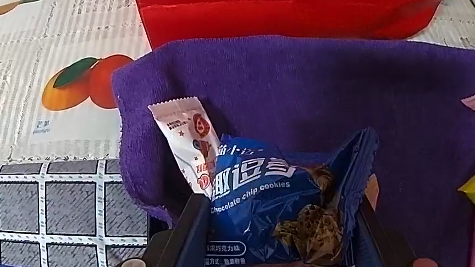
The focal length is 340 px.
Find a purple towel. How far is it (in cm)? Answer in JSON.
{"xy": [393, 114], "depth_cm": 22.8}
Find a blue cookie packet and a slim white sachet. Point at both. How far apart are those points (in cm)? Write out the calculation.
Blue cookie packet: at (278, 207), depth ≈ 10.5 cm
Slim white sachet: at (187, 142), depth ≈ 16.5 cm
Offset in the image plane ≈ 4.8 cm
Depth offset = 16.5 - 10.5 = 6.0 cm
Distance = √(offset in the image plane² + depth offset²) = √(4.8² + 6.0²) = 7.7 cm
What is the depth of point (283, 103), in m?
0.215
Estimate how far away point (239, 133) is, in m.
0.208
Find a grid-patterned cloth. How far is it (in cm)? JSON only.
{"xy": [25, 207], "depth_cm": 16.7}
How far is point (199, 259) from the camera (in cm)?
9.2
